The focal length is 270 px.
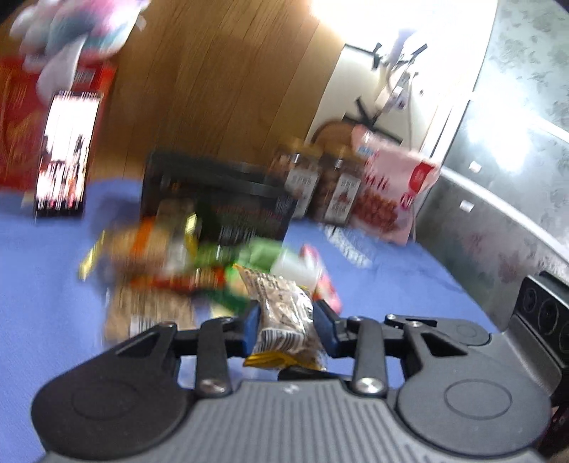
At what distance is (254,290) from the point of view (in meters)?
0.150

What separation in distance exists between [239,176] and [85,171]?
245 mm

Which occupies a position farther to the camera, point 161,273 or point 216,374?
point 161,273

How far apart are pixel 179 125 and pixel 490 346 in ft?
1.704

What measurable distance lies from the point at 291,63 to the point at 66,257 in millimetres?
485

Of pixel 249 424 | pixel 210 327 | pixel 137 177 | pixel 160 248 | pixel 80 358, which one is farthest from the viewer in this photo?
pixel 137 177

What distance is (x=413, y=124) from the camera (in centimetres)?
65.4

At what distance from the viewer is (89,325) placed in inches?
5.84

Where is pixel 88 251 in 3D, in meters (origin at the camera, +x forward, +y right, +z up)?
(0.207, -0.203, -0.007)

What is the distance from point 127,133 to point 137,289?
333 millimetres

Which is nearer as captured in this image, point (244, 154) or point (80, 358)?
point (80, 358)

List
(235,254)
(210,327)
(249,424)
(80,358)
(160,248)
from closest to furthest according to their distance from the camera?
(249,424) → (210,327) → (80,358) → (160,248) → (235,254)

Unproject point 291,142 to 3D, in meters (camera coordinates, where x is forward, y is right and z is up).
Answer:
(0.462, -0.001, 0.188)

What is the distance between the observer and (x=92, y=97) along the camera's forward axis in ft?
0.715

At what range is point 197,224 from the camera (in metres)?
0.301

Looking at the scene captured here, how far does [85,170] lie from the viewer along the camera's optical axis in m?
0.241

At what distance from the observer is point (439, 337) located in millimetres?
79

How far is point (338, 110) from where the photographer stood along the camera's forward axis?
538mm

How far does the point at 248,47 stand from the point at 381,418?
0.518 metres

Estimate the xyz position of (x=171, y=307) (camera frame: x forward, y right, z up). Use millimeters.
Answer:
(196, -97, -51)

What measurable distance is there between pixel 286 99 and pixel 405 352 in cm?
50.9

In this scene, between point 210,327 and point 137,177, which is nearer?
point 210,327

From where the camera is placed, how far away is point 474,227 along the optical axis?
0.595 m
